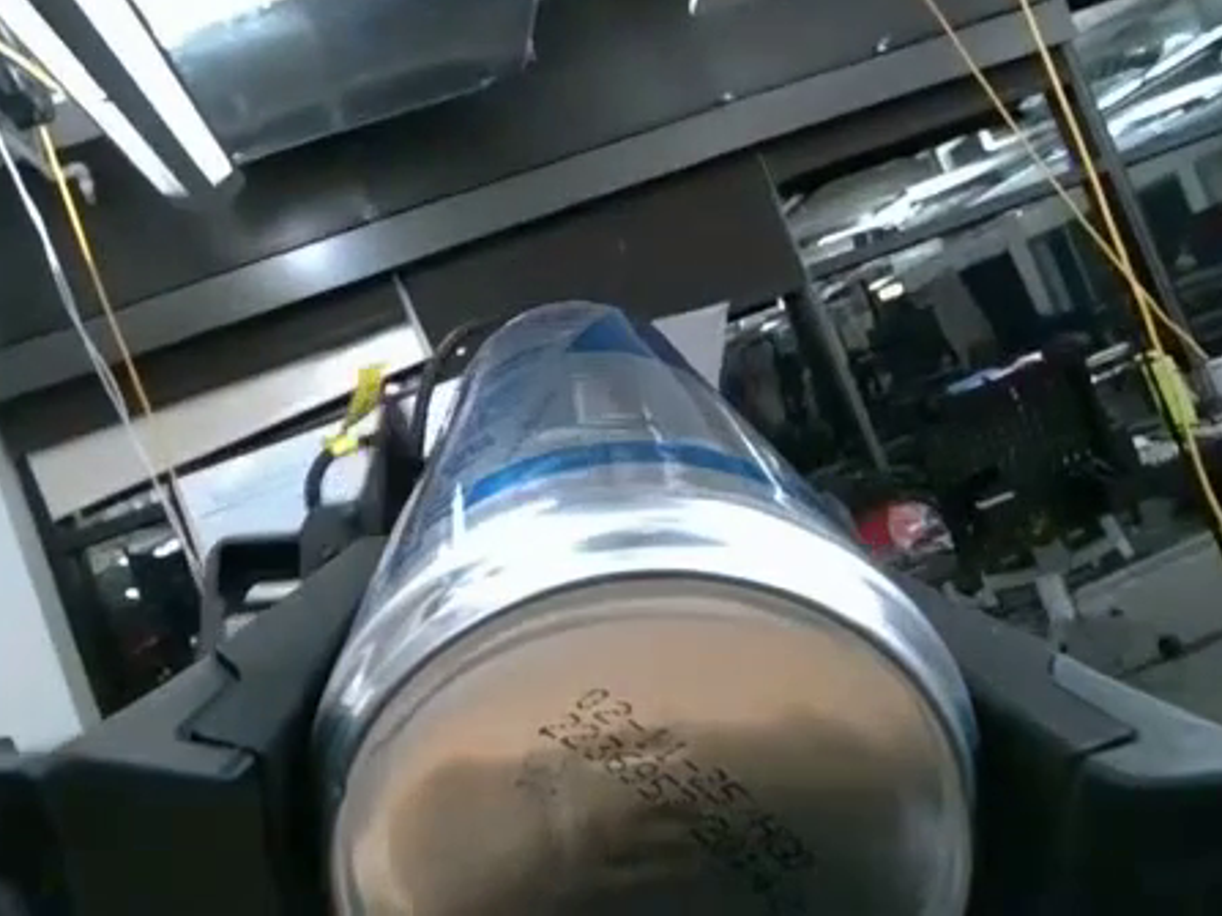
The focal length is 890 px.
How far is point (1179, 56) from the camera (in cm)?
390.6
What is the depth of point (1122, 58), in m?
3.87
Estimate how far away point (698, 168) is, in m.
3.60
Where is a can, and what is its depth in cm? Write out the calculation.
Location: (646, 725)
Edge pixels: (362, 609), (917, 609)
Size in the image = 917 − 362 = 555 px
Physical size ≈ 4.2 cm
Distance = focal length × physical size / size in the image = 890 × 4.2 / 555 = 6.7 cm
